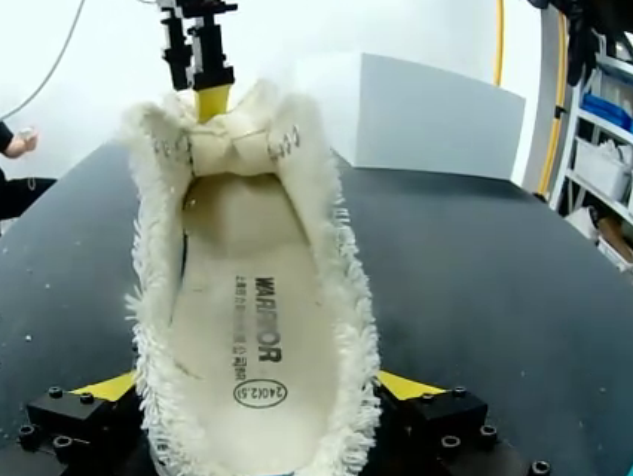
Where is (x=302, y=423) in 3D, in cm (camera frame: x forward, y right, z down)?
(7.9, -0.2, 5.3)

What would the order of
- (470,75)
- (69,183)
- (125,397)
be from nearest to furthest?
(125,397), (69,183), (470,75)

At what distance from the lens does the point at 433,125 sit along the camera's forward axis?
374mm

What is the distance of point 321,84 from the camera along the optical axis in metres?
0.45

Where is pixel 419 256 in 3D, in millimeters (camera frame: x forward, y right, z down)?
(214, 73, 12)

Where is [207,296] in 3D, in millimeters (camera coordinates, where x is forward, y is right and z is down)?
(121, -44, 24)

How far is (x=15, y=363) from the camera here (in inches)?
3.66

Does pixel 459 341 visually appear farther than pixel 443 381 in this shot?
Yes

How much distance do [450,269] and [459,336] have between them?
64 millimetres

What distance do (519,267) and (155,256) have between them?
0.827ft

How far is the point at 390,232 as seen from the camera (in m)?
0.24

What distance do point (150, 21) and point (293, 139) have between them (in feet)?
4.74

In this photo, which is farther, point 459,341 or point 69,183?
point 69,183

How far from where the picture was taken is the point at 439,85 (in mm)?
346

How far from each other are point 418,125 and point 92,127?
151.9cm

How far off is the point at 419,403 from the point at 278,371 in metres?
0.05

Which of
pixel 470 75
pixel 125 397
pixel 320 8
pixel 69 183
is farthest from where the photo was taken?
pixel 470 75

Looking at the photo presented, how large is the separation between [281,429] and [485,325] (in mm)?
135

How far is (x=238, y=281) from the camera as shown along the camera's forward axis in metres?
0.13

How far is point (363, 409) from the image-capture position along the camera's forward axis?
0.07 metres

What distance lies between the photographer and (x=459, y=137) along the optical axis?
390mm

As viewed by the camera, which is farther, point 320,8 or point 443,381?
point 320,8

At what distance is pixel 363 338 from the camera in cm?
8.4
